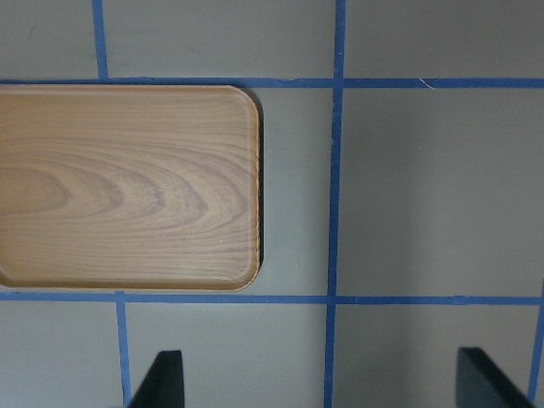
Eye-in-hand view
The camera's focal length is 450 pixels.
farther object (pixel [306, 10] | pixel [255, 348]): Pixel [255, 348]
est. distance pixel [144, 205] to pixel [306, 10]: 0.265 meters
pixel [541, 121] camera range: 0.459 meters
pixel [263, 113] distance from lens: 0.468 meters
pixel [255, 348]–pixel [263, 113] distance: 0.270 meters
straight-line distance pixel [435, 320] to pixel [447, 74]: 0.272 meters
